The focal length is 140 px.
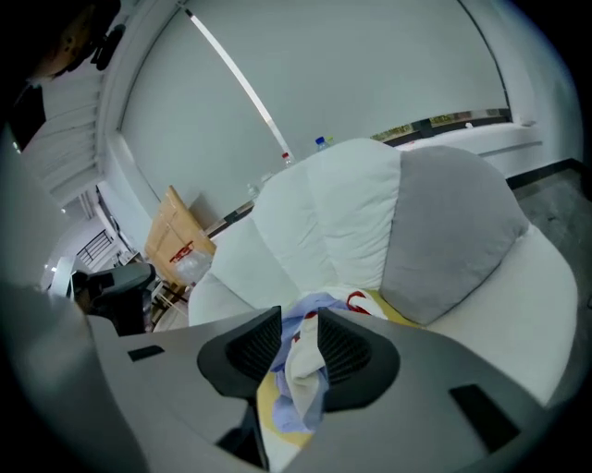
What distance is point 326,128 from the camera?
2.257 feet

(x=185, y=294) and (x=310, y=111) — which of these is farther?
(x=185, y=294)

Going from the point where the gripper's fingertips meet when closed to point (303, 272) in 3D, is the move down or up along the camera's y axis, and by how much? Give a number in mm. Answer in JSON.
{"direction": "down", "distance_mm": 48}

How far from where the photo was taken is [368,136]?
0.66m

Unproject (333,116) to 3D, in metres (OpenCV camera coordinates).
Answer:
(0.199, -0.699, 0.638)

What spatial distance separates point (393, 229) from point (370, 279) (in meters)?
0.13

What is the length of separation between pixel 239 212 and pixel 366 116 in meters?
1.25

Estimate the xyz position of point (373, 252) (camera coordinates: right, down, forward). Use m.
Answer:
(0.165, 0.033, 0.286)

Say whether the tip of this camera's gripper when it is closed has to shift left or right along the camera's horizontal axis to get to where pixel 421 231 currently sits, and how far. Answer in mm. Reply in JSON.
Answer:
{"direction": "right", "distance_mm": 212}

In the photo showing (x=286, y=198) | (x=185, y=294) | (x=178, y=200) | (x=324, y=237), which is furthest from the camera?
(x=185, y=294)

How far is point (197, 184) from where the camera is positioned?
1.10 m

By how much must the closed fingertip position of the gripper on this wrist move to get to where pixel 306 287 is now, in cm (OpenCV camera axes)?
(3.1, 10.4, 31.5)

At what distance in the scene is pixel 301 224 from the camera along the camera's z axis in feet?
1.24

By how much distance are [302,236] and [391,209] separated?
0.23m

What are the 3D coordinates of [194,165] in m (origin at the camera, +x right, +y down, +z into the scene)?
(-0.933, -0.648, 0.991)

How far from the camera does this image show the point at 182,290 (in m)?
1.77

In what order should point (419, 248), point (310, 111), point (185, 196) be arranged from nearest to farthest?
point (419, 248), point (310, 111), point (185, 196)

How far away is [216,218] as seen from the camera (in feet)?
4.24

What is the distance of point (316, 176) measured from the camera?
351mm

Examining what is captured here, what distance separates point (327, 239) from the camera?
351mm

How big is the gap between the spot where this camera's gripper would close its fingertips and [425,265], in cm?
22.3

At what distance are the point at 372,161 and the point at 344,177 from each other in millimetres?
73

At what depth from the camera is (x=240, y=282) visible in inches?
16.76

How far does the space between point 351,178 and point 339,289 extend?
288 millimetres

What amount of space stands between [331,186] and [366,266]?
8.23 inches

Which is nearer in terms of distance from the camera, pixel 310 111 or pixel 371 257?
pixel 371 257

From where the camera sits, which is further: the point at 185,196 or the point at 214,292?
the point at 185,196
